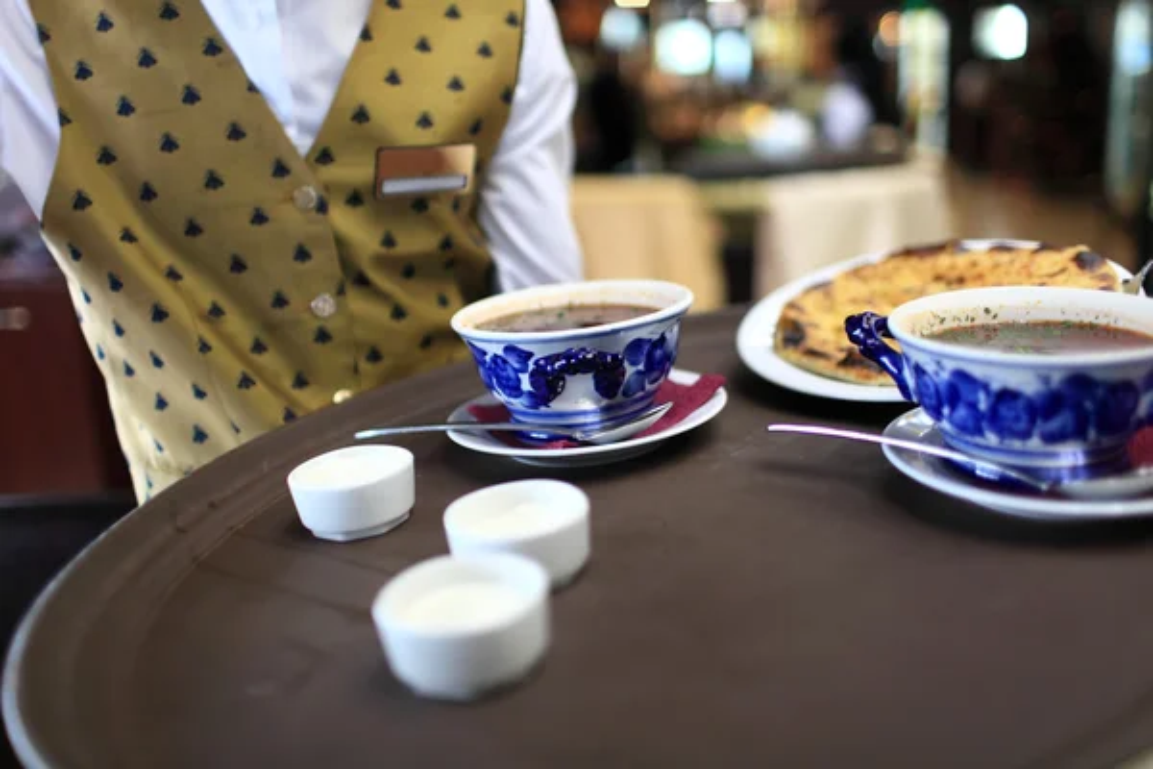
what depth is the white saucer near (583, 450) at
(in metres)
Estimated at 0.85 m.
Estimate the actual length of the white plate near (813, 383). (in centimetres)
Looks like 25 cm.
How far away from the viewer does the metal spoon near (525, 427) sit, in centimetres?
The camera is 87 cm from the metal spoon near (525, 427).
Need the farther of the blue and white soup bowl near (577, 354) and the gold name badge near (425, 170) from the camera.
My answer is the gold name badge.
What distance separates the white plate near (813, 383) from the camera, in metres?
The depth is 0.95 m.
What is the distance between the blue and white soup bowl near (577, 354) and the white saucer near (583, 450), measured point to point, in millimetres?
It comes to 53 mm.
